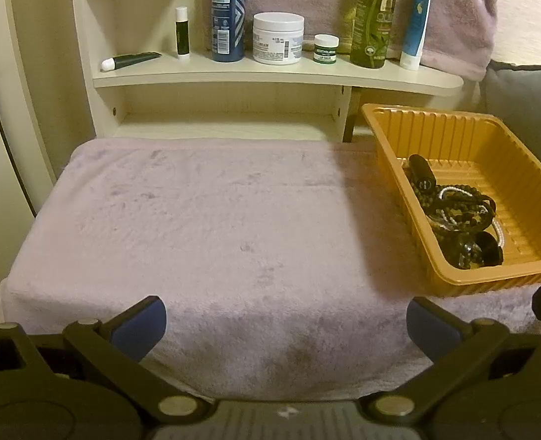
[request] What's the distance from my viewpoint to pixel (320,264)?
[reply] 315 mm
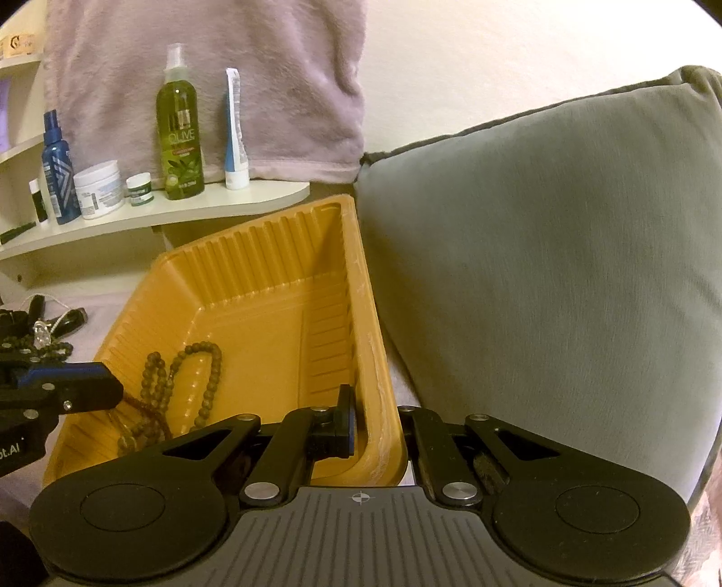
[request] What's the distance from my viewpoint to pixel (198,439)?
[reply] 72 mm
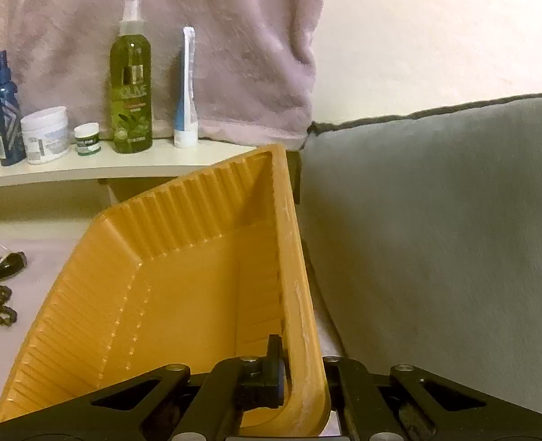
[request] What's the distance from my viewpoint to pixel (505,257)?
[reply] 156 mm
